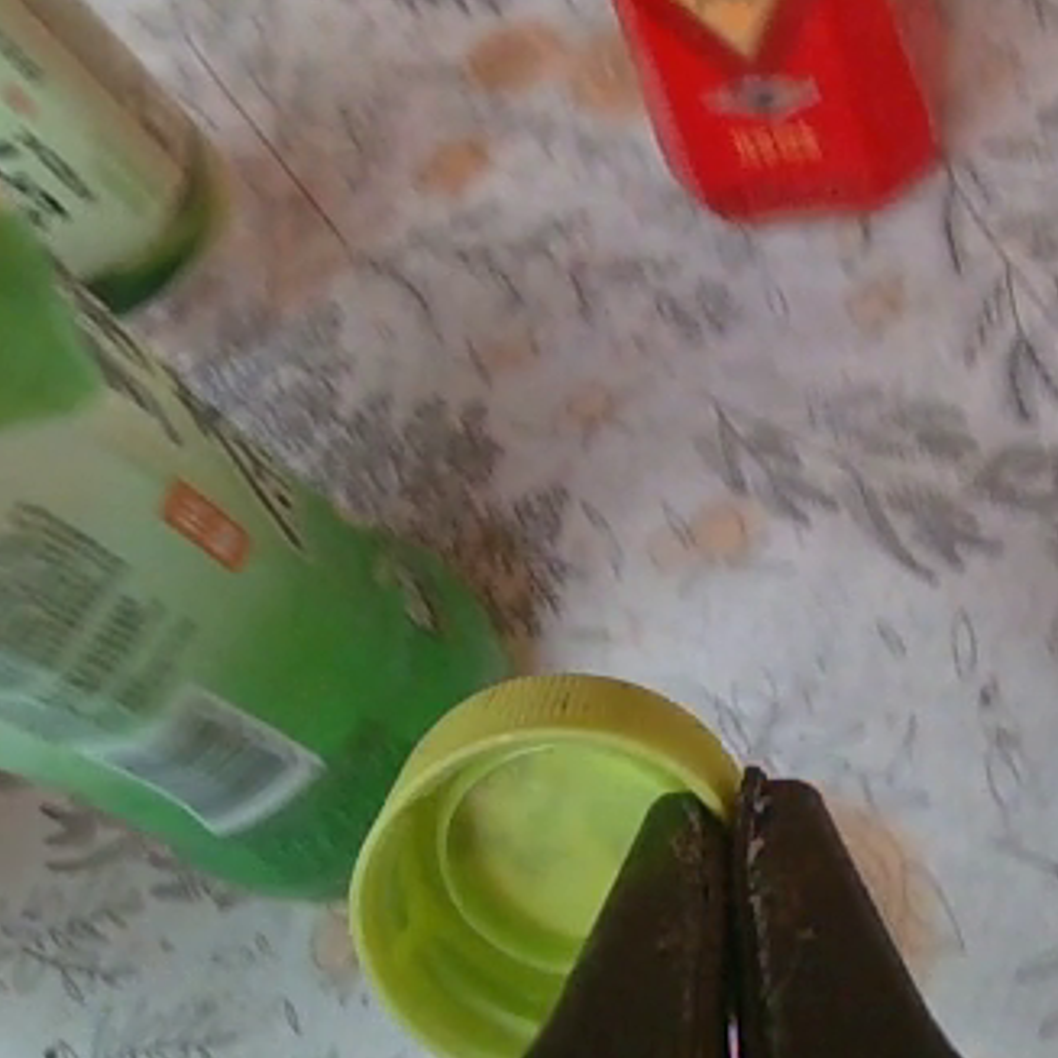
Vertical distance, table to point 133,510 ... 11 centimeters
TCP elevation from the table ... 13 centimeters
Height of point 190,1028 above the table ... 0 centimeters
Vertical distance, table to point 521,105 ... 0 centimeters
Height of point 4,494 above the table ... 13 centimeters
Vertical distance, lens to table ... 22 centimeters
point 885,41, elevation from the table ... 5 centimeters
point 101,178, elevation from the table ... 6 centimeters
